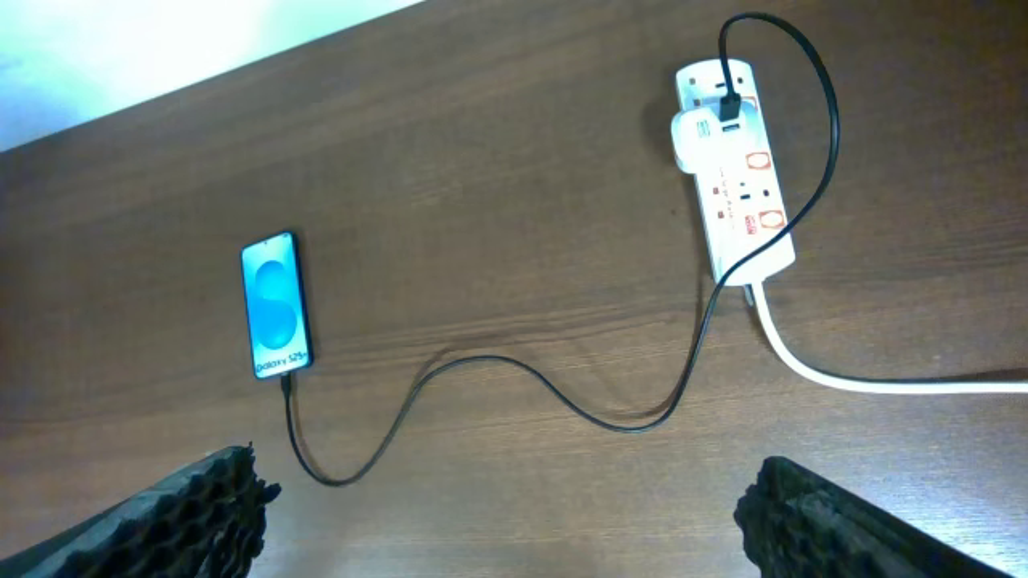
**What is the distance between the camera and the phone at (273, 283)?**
0.589 meters, roughly.

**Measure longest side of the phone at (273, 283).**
My estimate is 0.155 meters.

